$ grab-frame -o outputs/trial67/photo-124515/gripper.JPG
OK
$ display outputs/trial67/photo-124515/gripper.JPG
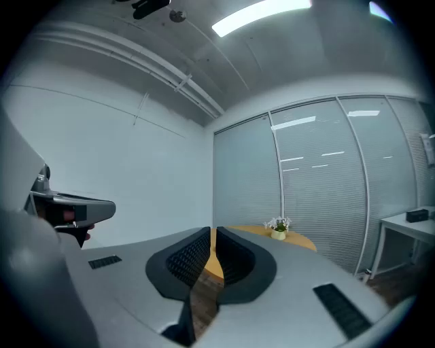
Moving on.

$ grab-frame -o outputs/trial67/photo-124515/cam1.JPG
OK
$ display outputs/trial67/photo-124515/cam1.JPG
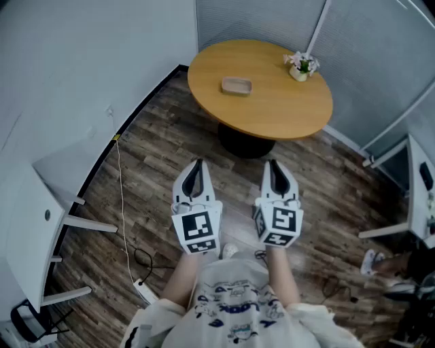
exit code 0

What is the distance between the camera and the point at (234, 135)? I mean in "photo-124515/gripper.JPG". around 5.4 feet
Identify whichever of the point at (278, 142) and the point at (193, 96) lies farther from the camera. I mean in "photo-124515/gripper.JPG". the point at (193, 96)
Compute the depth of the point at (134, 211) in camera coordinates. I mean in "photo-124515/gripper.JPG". around 3.0 feet
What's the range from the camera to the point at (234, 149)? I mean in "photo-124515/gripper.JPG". around 5.2 feet
